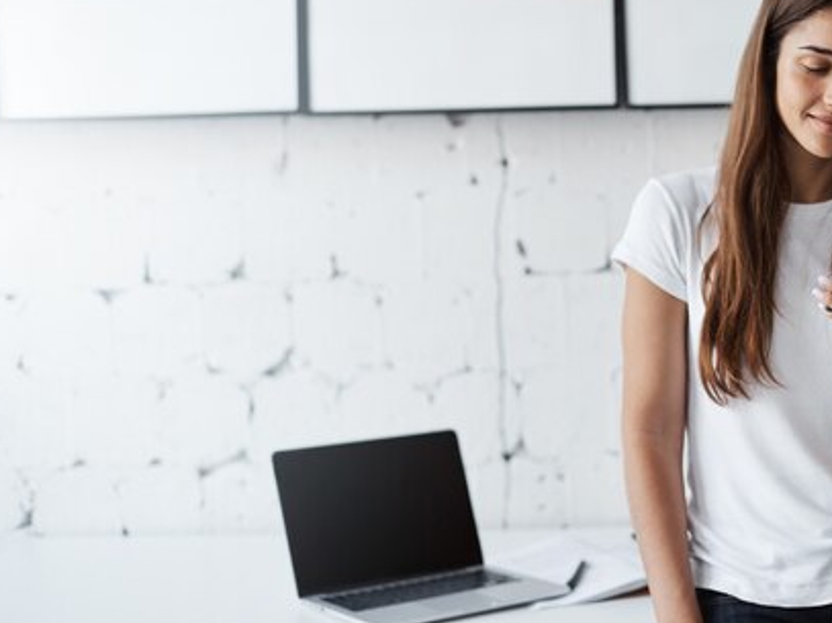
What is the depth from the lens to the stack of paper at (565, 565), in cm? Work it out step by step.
Edge pixels: (495, 565), (636, 546)
True size across the line of sight ~ 18.6 cm
Size in the image = sqrt((636 - 495)**2 + (565 - 546)**2) = 142 px
Focal length ~ 1420 px
Depth = focal length * true size / size in the image = 1420 * 18.6 / 142 = 186.0 cm
